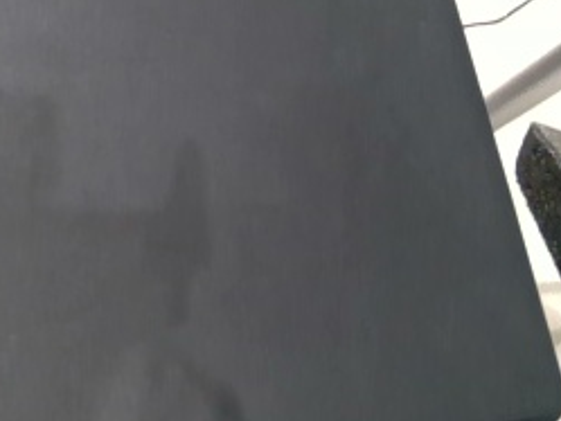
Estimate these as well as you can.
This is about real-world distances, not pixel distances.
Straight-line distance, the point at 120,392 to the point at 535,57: 815mm.
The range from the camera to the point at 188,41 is 354mm.
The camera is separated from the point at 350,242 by 353mm.
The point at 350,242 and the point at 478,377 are 85mm apart.
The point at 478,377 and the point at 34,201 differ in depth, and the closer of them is the point at 34,201.
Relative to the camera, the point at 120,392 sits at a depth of 292mm.
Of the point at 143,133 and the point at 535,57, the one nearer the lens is the point at 143,133.
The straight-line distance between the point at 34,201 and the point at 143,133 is 59mm.
